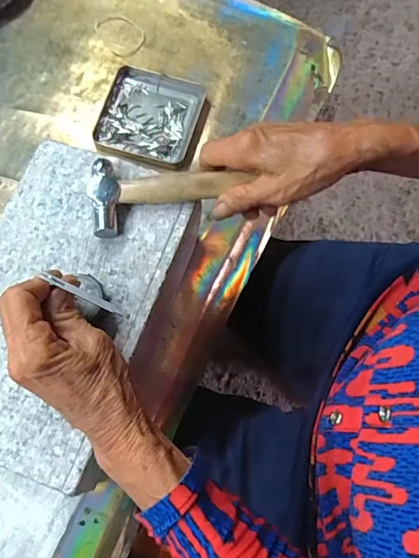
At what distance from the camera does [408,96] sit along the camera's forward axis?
1.17m

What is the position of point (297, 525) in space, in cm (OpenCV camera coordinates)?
(7.6, 21.5, 38.1)

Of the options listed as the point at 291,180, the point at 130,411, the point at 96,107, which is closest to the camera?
the point at 130,411

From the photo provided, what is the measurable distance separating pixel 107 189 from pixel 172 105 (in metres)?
0.19

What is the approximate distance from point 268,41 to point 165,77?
0.12 metres

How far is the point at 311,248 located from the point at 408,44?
37.48 inches

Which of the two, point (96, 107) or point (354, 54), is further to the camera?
point (354, 54)

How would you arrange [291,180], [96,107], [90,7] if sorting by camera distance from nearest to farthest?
[291,180]
[96,107]
[90,7]

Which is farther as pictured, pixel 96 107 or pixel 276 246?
pixel 276 246

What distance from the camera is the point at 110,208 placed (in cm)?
34.6

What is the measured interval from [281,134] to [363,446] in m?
0.23

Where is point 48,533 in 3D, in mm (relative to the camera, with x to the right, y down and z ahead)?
(-130, 206, 348)

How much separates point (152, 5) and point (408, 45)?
3.068 feet

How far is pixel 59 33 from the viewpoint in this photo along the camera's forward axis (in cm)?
52.4

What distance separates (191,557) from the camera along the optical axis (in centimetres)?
25.4

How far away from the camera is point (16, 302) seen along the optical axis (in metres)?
0.25

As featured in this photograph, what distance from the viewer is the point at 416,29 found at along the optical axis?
123.3cm

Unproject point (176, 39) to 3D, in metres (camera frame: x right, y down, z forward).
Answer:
(-0.037, -0.264, 0.522)

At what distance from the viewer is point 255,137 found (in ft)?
1.05

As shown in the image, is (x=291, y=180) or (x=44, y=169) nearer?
(x=291, y=180)

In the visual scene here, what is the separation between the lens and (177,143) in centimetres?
47.1

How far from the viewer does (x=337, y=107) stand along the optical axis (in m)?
1.17

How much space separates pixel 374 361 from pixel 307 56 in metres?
0.35
